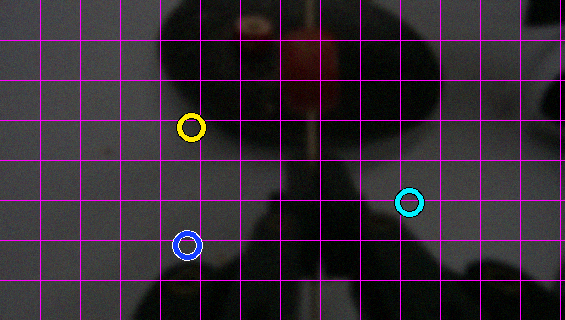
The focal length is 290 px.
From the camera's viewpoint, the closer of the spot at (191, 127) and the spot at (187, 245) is the spot at (187, 245).
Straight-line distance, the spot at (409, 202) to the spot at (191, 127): 0.138 metres.
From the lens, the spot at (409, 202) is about 0.165 metres away.
